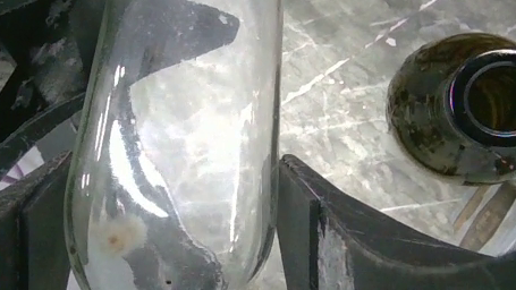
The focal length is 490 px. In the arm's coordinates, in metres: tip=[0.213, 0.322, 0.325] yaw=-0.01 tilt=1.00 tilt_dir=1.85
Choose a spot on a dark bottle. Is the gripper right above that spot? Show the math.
Dark bottle: at (478, 91)
Going straight down, the gripper lands at: (179, 161)
Gap right in the picture: about 0.084 m
Gap up in the picture: about 0.022 m
Picture right, in the arm's axes = (cos(yaw), sin(yaw)) = (cos(-0.01), sin(-0.01)) = (1.000, -0.010)
Picture up, in the arm's axes = (-sin(yaw), cos(yaw)) = (0.010, 1.000)
Move = gap right * picture right + gap up * picture up = 0.084 * (1.000, -0.010) + 0.022 * (0.010, 1.000) = (0.084, 0.021) m
New position = tip + move = (0.213, 0.322) + (0.084, 0.021) = (0.297, 0.343) m
Length of the move = sqrt(0.084^2 + 0.021^2) = 0.087 m
Lined up (within 0.02 m)? 0.087 >= 0.02, so no
